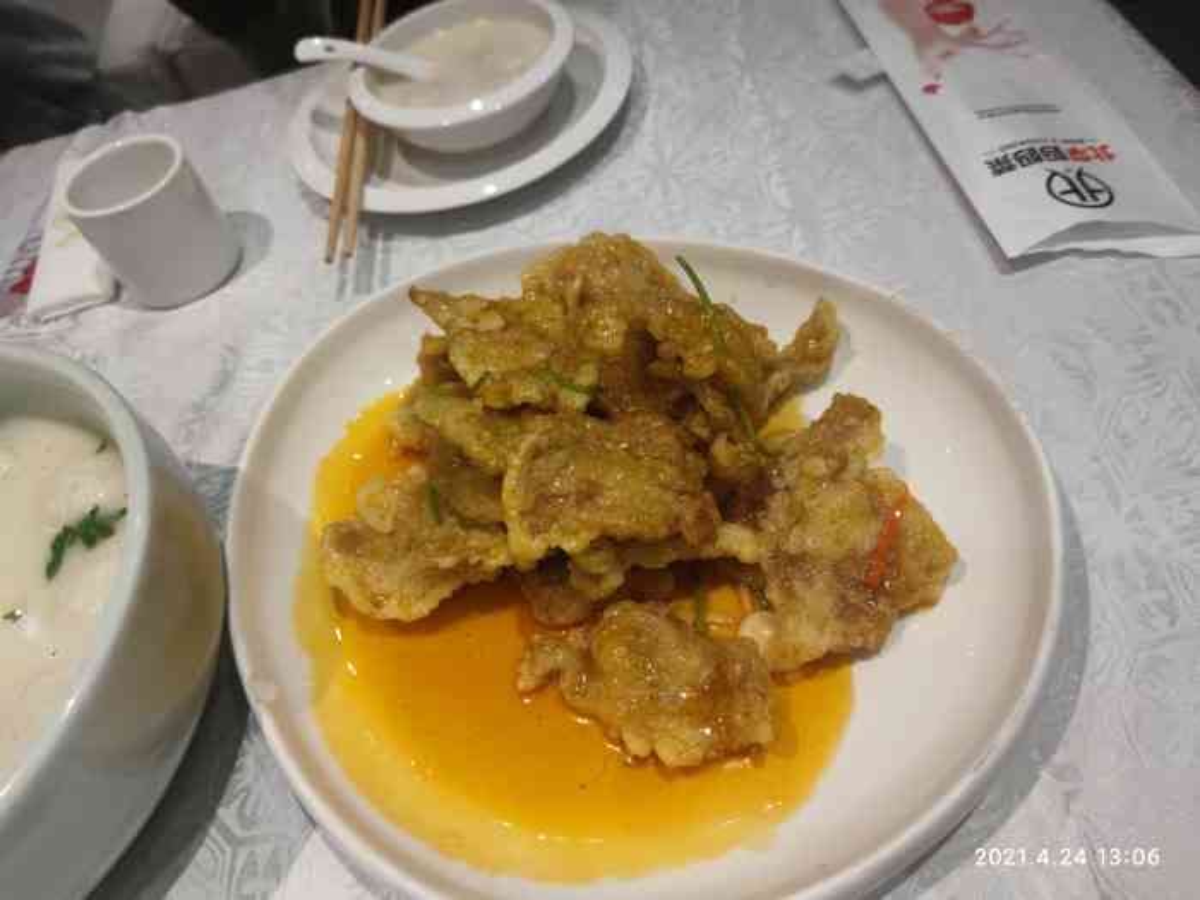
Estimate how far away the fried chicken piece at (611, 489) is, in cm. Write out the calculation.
Edges: (501, 502), (716, 502)
True size ≈ 7.2 cm
Size in pixels = 716 - 501 = 215 px
Focal length ≈ 830 px
Depth = focal length · true size / size in pixels = 830 · 7.2 / 215 = 27.8 cm
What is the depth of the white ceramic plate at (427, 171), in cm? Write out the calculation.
Edges: (290, 163), (634, 80)
True size ≈ 19.9 cm
Size in pixels = √((634 - 290)² + (163 - 80)²) = 354 px
Depth = focal length · true size / size in pixels = 830 · 19.9 / 354 = 46.7 cm
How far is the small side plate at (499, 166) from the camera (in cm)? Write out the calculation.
Edges: (290, 164), (633, 80)
True size ≈ 19.9 cm
Size in pixels = √((633 - 290)² + (164 - 80)²) = 353 px
Depth = focal length · true size / size in pixels = 830 · 19.9 / 353 = 46.8 cm
